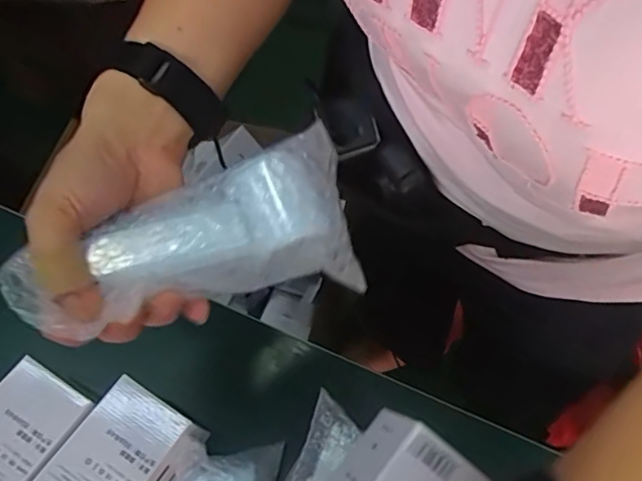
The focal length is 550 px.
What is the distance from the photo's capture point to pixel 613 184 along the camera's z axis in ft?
0.655

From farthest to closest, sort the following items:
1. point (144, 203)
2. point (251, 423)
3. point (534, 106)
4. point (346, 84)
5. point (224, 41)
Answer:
point (251, 423) > point (346, 84) > point (224, 41) > point (144, 203) > point (534, 106)

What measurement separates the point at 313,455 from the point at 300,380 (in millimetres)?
139

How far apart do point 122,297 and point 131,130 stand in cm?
9.4

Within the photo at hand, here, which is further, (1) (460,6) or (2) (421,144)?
(2) (421,144)

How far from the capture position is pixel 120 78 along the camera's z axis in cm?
32.4

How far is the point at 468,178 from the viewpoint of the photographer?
0.348 m

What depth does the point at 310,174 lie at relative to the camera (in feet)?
1.083

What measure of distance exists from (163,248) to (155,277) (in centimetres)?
1.6

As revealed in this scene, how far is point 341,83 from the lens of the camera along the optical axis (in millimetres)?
410

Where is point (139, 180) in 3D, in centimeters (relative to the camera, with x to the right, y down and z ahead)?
(-9.9, -3.2, 31.5)

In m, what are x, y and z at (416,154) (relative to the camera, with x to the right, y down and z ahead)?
(0.066, -0.058, 0.373)

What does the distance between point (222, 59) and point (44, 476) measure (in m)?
0.325

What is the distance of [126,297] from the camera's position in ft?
0.931

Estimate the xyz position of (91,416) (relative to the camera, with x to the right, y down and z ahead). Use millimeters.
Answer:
(-175, 137, 432)

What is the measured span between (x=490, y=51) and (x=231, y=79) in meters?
0.207

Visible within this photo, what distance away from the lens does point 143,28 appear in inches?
13.45

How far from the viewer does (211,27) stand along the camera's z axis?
347mm

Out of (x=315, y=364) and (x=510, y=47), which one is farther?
(x=315, y=364)

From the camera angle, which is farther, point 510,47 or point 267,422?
point 267,422

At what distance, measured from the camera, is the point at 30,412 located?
43.2 cm

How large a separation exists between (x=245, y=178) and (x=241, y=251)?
0.044 m

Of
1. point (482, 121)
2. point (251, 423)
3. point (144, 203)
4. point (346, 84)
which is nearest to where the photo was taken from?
point (482, 121)
